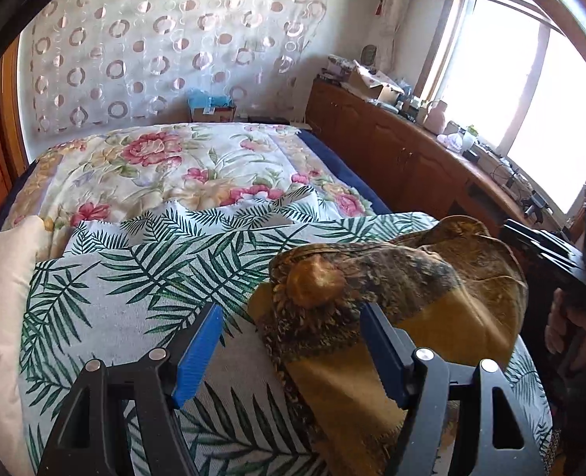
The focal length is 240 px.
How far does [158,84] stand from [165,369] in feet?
5.807

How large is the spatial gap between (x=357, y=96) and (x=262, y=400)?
1.701 meters

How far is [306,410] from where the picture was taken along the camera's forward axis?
0.117 metres

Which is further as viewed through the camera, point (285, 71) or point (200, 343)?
point (285, 71)

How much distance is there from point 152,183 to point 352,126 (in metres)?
1.339

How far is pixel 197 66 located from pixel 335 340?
1776mm

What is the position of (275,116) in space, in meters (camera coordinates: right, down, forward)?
(-0.137, -0.967, 1.752)

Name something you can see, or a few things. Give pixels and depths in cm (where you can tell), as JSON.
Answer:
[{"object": "palm-leaf cloth", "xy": [148, 281], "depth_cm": 15.5}, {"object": "cream pillow", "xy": [7, 281]}, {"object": "floral quilt", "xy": [172, 167], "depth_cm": 68.1}, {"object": "window", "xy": [532, 101]}, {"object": "scarf", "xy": [379, 296]}]

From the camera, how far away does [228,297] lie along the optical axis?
166 mm

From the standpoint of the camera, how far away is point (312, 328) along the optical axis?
0.128 metres

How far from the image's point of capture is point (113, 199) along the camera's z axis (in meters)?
0.518

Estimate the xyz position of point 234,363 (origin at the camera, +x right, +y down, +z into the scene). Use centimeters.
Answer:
(-3.6, 7.7, 13.3)

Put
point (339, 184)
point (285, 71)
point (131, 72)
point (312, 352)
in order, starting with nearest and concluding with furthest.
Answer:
point (312, 352), point (339, 184), point (131, 72), point (285, 71)

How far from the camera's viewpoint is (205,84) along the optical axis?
53.63 inches

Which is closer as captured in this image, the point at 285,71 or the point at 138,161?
the point at 138,161

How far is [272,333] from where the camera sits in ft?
0.461

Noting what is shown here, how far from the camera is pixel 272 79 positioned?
1523 millimetres

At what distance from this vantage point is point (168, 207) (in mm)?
504
